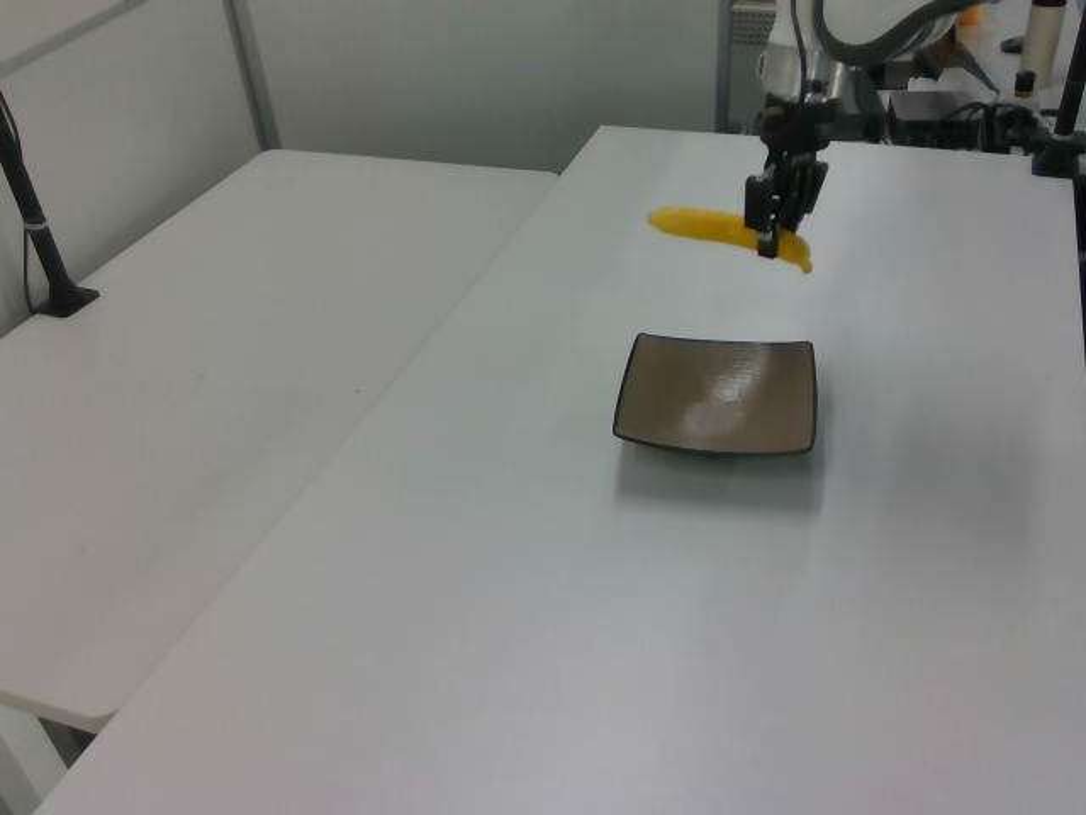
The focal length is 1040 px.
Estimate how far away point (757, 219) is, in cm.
113.3
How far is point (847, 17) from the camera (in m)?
0.920
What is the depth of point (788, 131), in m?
1.087
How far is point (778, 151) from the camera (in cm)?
110.1
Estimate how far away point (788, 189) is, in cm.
112.4
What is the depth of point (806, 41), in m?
1.039
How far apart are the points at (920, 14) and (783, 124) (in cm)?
20.9
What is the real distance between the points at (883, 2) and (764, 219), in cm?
27.3
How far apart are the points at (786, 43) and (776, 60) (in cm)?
2.0
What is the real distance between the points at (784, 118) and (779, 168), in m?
0.053
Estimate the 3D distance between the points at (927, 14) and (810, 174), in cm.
26.0
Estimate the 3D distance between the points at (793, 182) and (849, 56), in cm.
19.0
